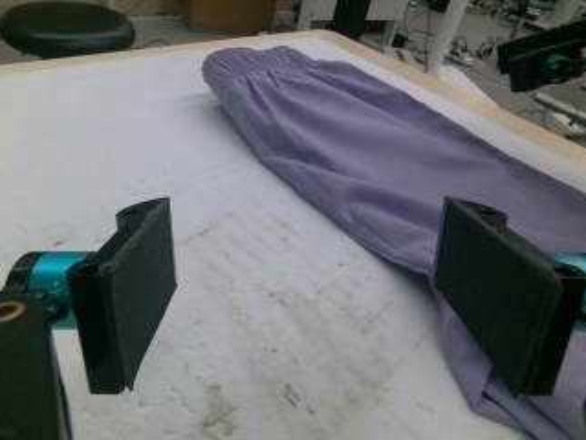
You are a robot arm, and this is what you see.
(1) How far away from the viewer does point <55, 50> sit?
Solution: 895 mm.
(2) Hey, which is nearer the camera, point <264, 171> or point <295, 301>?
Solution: Point <295, 301>.
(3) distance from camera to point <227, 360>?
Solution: 170 mm.
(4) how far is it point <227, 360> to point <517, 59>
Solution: 268 mm.
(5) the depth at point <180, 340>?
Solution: 172 mm.
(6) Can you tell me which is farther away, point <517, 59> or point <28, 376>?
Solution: Point <517, 59>.
